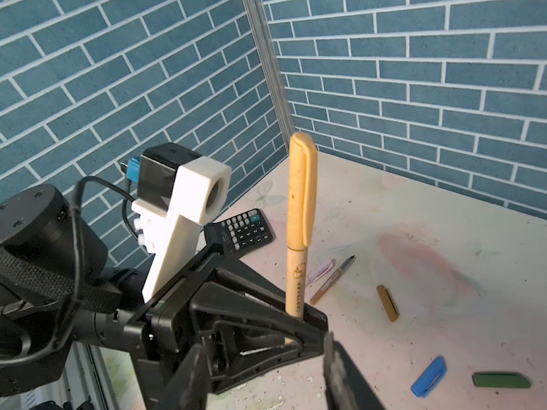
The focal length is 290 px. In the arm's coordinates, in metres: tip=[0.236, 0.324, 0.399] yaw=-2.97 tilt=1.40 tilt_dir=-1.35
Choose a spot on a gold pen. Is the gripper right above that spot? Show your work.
Gold pen: pixel (302, 145)
Where the gripper would land: below the image
Error right in the image ≈ 0.029 m
Error up in the image ≈ 0.073 m
Image right, in the arm's axes = (cos(yaw), sin(yaw)) = (cos(-2.97), sin(-2.97)) = (-0.985, -0.171)
Image up, in the arm's axes = (-sin(yaw), cos(yaw)) = (0.171, -0.985)
Move = error right × image right + error up × image up = 0.029 × (-0.985, -0.171) + 0.073 × (0.171, -0.985) = (-0.016, -0.077) m
Goal = tip + move = (0.236, 0.324) + (-0.016, -0.077) = (0.220, 0.247) m
Distance to move = √((-0.016)² + (-0.077)²) = 0.079 m
Lined up (within 0.02 m)? 0.079 ≥ 0.02, so no
